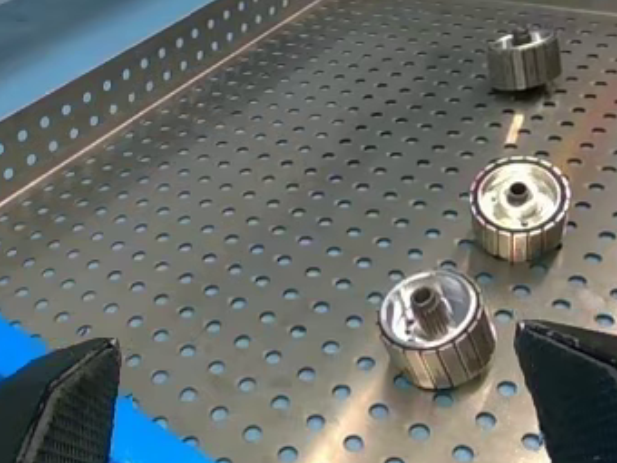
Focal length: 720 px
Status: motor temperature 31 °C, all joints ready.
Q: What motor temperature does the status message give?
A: 31 °C
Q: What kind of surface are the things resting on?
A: They are on a grey metal sheet full of small holes.
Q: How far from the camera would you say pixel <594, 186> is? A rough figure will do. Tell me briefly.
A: I'd estimate 13 in.
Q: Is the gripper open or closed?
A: It is open.
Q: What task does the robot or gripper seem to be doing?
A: It seems to be getting ready to pick up a round, ridged metal part.
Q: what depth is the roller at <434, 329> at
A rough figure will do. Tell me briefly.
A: Somewhere near 10 in.
